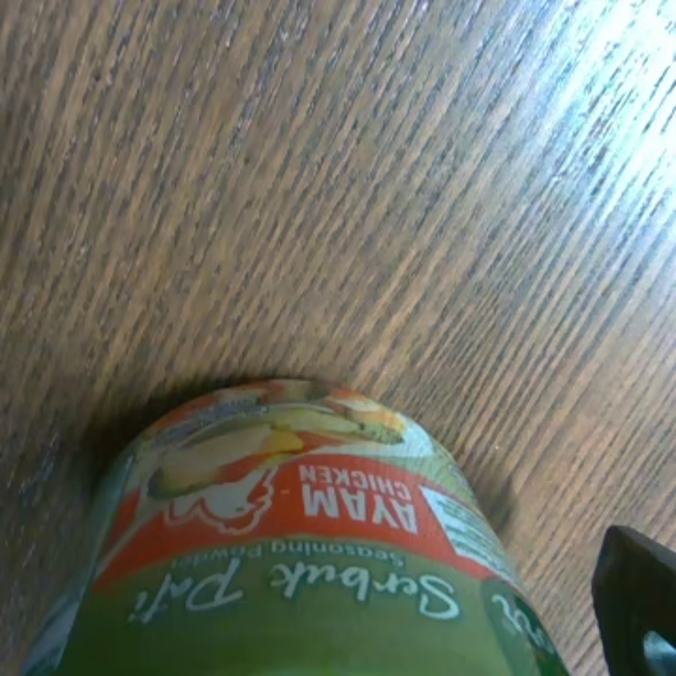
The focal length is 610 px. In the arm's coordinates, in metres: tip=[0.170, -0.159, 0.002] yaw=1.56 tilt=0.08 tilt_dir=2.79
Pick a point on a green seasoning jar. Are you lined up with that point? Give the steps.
Green seasoning jar: at (299, 556)
Going straight down, the gripper lands at: (281, 503)
Gap right in the picture ≈ 0.001 m
Gap up in the picture ≈ 0.026 m (as if seen from straight overhead; perspective puts the point's pixel below the landing spot)
Picture right, in the arm's axes = (cos(yaw), sin(yaw)) = (cos(1.56), sin(1.56)) = (0.011, 1.000)
Picture up, in the arm's axes = (-sin(yaw), cos(yaw)) = (-1.000, 0.011)
Move = gap right * picture right + gap up * picture up = 0.001 * (0.011, 1.000) + 0.026 * (-1.000, 0.011) = (-0.026, 0.001) m
New position = tip + move = (0.170, -0.159) + (-0.026, 0.001) = (0.144, -0.158) m
Distance to move = sqrt((-0.026)^2 + 0.001^2) = 0.026 m
Lined up (within 0.02 m)? 0.026 >= 0.02, so no
